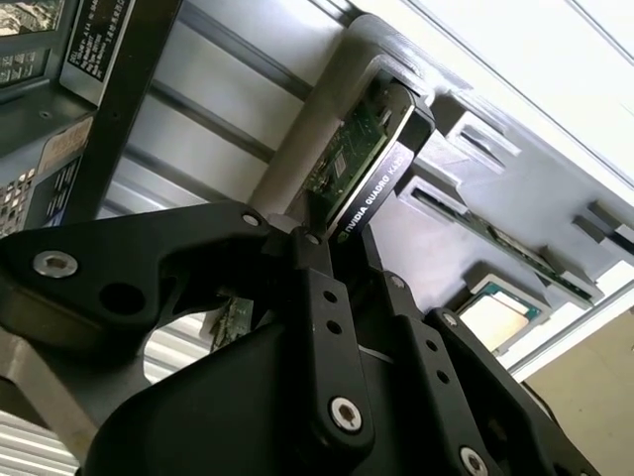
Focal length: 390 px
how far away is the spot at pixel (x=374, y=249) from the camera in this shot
14 cm
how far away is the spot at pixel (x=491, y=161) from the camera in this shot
18 cm
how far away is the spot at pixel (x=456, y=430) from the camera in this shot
7 cm
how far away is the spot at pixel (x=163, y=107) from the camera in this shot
20 cm
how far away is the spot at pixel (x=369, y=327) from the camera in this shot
11 cm
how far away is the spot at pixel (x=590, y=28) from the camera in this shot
18 cm
